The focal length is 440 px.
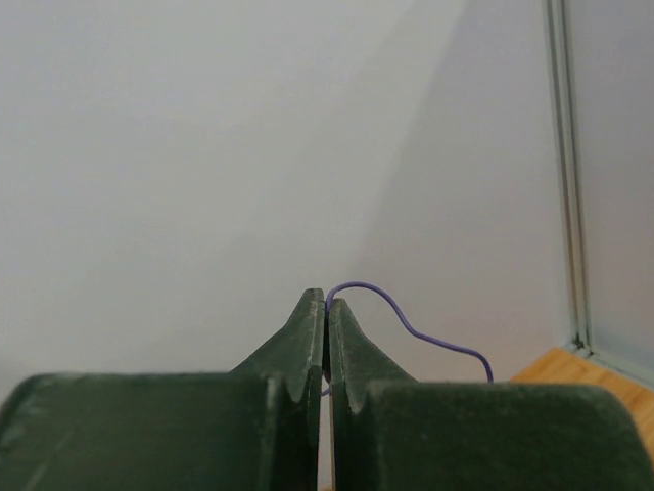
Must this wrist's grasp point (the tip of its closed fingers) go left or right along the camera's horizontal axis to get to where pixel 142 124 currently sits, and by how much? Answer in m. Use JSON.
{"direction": "left", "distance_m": 0.216}

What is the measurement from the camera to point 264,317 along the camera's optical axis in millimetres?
644

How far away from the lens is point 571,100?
807 millimetres

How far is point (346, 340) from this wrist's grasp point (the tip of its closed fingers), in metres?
0.048

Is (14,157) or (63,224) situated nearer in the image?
(14,157)

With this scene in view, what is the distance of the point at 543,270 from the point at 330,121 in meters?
0.574

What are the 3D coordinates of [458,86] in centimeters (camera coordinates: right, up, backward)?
(21.2, 25.6, -70.9)

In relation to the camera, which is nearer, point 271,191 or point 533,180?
point 271,191

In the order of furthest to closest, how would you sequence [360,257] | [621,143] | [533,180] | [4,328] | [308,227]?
[533,180] → [621,143] → [360,257] → [308,227] → [4,328]

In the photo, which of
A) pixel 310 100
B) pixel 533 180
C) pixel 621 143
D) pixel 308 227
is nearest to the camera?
pixel 310 100

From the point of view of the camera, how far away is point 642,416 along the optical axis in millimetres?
770

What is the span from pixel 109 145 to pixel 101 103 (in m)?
0.046

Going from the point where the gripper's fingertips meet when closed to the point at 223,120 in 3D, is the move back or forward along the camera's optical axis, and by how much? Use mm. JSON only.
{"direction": "forward", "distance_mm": 408}

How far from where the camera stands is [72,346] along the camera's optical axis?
21.03 inches

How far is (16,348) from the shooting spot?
20.01 inches

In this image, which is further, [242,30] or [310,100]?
[310,100]

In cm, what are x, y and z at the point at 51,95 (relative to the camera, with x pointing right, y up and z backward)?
(-29.5, 16.0, -47.1)

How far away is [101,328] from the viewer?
545 millimetres

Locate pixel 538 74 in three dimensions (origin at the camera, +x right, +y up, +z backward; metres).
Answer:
(0.376, 0.305, -0.781)

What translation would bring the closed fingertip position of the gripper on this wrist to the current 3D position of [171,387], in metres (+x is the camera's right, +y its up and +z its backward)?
(-0.012, 0.009, 0.115)

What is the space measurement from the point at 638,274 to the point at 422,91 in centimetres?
55.5

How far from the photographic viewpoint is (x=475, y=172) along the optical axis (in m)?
0.766

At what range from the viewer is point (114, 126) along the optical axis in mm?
504

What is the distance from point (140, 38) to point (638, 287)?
938 mm

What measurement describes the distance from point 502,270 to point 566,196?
204 millimetres

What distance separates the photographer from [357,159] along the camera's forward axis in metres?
0.656

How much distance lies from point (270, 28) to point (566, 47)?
0.549m
